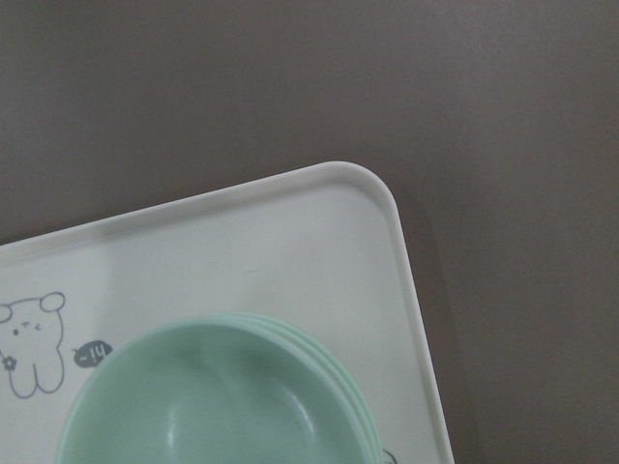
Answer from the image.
Between the spot at pixel (149, 37) and the spot at pixel (566, 87), the object deeper in the scene is the spot at pixel (149, 37).
By my estimate, the spot at pixel (373, 167) is 0.25 m from the camera.
The spot at pixel (149, 37) and the spot at pixel (373, 167) are 0.17 m apart.
Relative to the camera, the spot at pixel (469, 298) sits at a depth of 0.24 m.
The camera depth at the spot at pixel (226, 424) is 0.24 m.
Looking through the camera, the spot at pixel (447, 67) is about 0.25 m away.
The camera depth at the spot at pixel (375, 53) is 0.26 m.
In the real scene, the spot at pixel (566, 87) and the spot at pixel (447, 67) are separated by 0.06 m, point to point.
